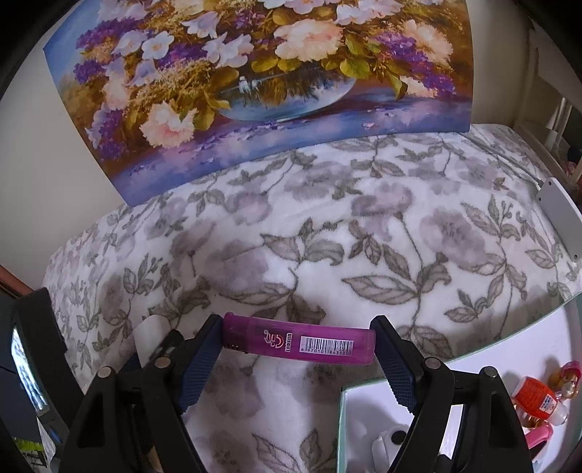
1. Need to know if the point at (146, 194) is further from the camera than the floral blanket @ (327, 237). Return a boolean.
true
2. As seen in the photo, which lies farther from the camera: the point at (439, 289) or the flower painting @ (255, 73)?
It's the flower painting @ (255, 73).
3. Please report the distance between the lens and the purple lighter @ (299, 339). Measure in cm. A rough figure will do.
Estimated at 10 cm.
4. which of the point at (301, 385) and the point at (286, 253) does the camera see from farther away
It would be the point at (286, 253).
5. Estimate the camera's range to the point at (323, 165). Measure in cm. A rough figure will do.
Somewhere near 25 cm.
